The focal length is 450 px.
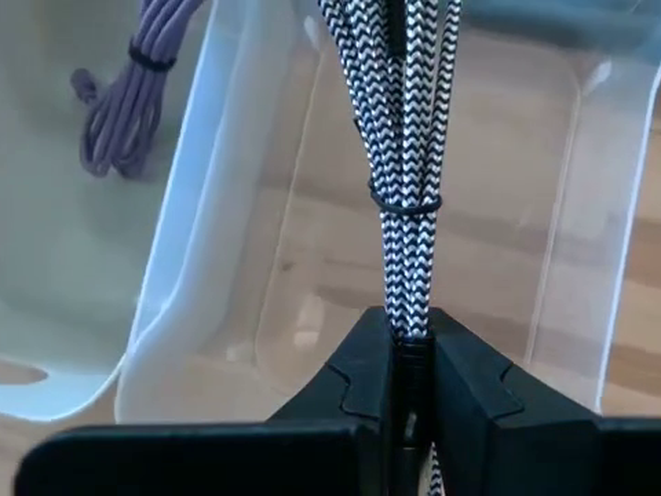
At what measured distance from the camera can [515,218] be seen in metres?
0.185

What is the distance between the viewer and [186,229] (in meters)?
0.136

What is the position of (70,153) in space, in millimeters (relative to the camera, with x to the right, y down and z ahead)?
(-127, -46, 228)

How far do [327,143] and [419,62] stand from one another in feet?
0.419

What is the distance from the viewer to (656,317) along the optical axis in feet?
0.561

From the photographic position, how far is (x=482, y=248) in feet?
0.614

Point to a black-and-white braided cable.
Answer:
(394,181)

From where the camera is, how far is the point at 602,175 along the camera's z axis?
0.586ft

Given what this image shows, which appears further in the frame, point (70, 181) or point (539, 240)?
point (70, 181)

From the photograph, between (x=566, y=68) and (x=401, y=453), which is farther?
(x=566, y=68)

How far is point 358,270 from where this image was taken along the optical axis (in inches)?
7.81

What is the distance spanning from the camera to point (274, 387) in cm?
20.1

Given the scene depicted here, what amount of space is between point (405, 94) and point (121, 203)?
179 millimetres

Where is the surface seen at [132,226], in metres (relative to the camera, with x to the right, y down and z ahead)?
(-0.093, -0.010, 0.219)

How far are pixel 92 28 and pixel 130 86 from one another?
8.3 centimetres

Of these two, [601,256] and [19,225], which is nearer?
[601,256]

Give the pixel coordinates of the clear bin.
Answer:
(607, 166)

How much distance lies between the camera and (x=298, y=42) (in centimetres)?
20.4

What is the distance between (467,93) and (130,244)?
0.560 feet
